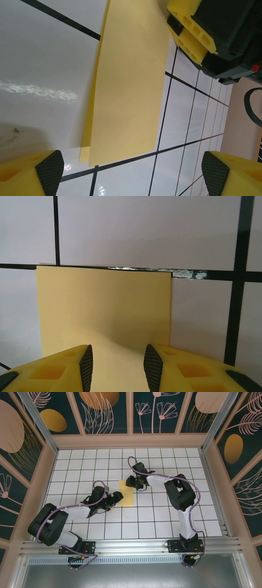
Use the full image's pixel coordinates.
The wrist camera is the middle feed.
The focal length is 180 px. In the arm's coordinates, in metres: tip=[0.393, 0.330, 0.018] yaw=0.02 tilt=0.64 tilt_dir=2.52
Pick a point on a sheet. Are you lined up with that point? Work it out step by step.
Sheet: pixel (118, 369)
Spot straight below the gripper: (127, 348)
Offset right in the picture ≈ -0.006 m
Offset up in the picture ≈ -0.015 m
Picture right, in the arm's axes = (cos(yaw), sin(yaw)) = (cos(0.02), sin(0.02)) = (1.000, 0.020)
Picture up, in the arm's axes = (-sin(yaw), cos(yaw)) = (-0.020, 1.000)
Move = offset right · picture right + offset up · picture up = -0.006 · (1.000, 0.020) + (-0.015) · (-0.020, 1.000) = (-0.006, -0.015) m
Goal = tip + move = (0.393, 0.330) + (-0.006, -0.015) = (0.387, 0.315) m
Distance to move = √((-0.006)² + (-0.015)²) = 0.016 m
Lined up (within 0.02 m)? 0.016 < 0.02, so yes
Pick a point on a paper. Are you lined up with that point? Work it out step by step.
Paper: pixel (103, 308)
Spot straight below the gripper: (127, 348)
Offset right in the picture ≈ -0.015 m
Offset up in the picture ≈ 0.021 m
Picture right, in the arm's axes = (cos(yaw), sin(yaw)) = (cos(0.02), sin(0.02)) = (1.000, 0.020)
Picture up, in the arm's axes = (-sin(yaw), cos(yaw)) = (-0.020, 1.000)
Move = offset right · picture right + offset up · picture up = -0.015 · (1.000, 0.020) + 0.021 · (-0.020, 1.000) = (-0.015, 0.021) m
Goal = tip + move = (0.393, 0.330) + (-0.015, 0.021) = (0.378, 0.351) m
Distance to move = √((-0.015)² + 0.021²) = 0.026 m
Lined up (within 0.02 m)? 0.026 ≥ 0.02, so no
